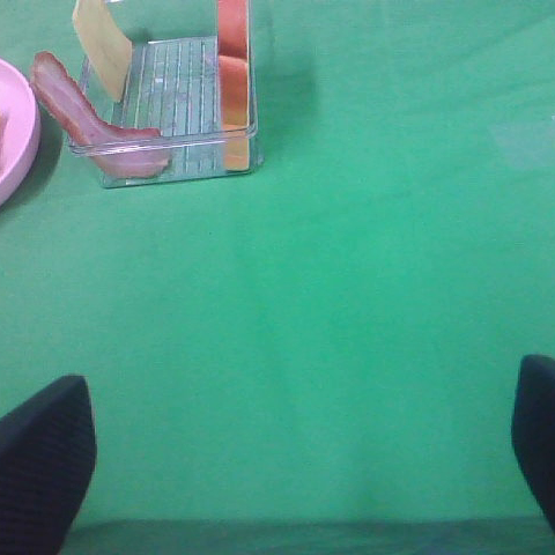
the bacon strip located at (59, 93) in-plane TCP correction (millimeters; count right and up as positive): -149, 35
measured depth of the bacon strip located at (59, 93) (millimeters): 389
